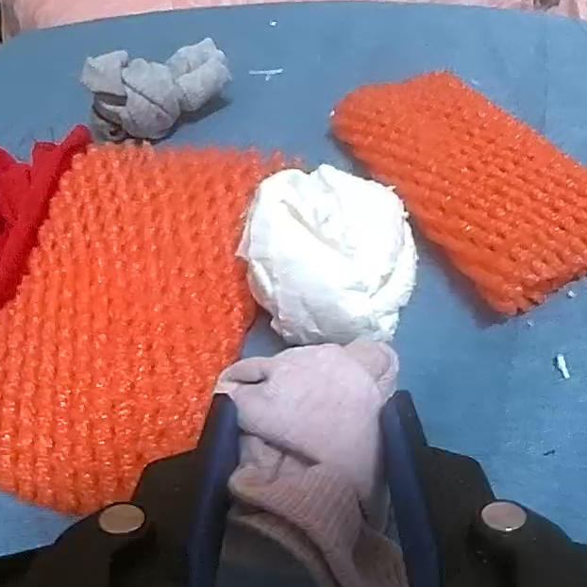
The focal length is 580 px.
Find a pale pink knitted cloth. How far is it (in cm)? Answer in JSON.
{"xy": [318, 447], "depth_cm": 10.7}
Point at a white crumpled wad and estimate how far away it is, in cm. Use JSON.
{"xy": [327, 266], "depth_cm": 15.4}
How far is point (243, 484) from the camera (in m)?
0.100
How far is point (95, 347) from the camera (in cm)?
17.5
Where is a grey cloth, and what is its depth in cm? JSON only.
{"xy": [154, 89], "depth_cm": 26.1}
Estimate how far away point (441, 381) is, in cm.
16.1
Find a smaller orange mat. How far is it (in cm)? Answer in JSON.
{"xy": [491, 204], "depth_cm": 18.3}
